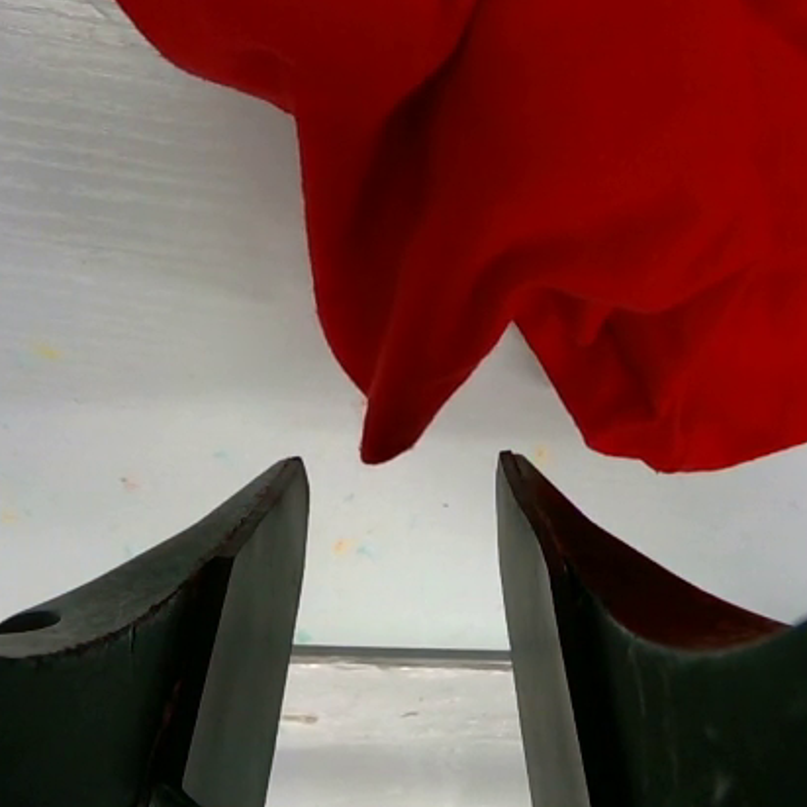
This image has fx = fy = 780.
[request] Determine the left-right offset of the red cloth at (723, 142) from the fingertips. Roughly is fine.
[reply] right: 42 mm
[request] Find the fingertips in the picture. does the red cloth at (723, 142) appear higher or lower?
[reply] higher
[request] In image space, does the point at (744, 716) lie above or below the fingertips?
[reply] below
